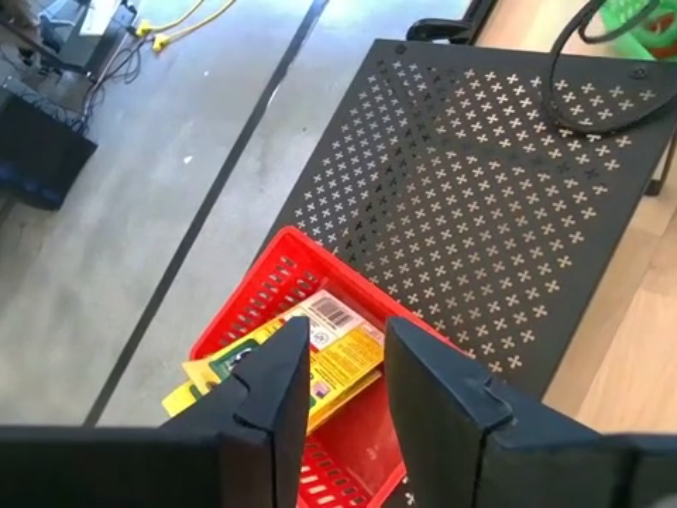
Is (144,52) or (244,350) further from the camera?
(144,52)

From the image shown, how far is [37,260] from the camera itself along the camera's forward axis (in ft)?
7.753

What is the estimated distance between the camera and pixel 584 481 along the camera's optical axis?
0.043 metres

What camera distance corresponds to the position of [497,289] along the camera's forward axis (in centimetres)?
28.5

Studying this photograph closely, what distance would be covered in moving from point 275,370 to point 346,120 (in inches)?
13.34

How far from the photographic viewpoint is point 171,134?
2.213 meters

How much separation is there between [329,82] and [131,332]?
130.2cm

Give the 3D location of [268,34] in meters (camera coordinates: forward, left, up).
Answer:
(2.155, 0.335, 1.044)

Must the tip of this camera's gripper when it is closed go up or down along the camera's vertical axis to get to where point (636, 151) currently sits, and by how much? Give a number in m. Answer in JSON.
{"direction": "up", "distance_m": 0.080}

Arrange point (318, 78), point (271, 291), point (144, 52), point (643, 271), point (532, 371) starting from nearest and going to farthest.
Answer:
point (532, 371), point (271, 291), point (643, 271), point (318, 78), point (144, 52)

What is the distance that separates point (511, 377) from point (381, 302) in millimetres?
85

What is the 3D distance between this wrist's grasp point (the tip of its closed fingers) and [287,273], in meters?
0.211

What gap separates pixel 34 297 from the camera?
224.8 centimetres

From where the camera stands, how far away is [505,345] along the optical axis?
0.892 feet

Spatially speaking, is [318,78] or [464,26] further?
[318,78]

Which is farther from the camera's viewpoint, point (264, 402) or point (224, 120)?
point (224, 120)

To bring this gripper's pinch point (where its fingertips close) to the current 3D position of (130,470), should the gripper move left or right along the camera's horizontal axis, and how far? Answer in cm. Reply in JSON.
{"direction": "left", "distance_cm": 1.8}

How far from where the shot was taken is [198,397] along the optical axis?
0.266 metres

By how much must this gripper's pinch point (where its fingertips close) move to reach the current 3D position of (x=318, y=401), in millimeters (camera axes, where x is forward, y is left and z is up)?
(146, 13, -63)

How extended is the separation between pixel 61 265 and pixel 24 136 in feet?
2.248

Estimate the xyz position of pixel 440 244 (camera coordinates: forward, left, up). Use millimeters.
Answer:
(313, -68, 6)

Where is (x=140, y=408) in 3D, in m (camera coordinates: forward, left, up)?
(1.655, 0.748, -0.583)

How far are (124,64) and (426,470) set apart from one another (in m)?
3.180

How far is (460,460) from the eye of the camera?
0.219ft

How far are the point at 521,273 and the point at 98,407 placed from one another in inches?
75.65

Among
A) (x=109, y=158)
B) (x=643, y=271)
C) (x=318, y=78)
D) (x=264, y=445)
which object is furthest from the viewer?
(x=109, y=158)

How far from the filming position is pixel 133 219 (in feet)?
6.893
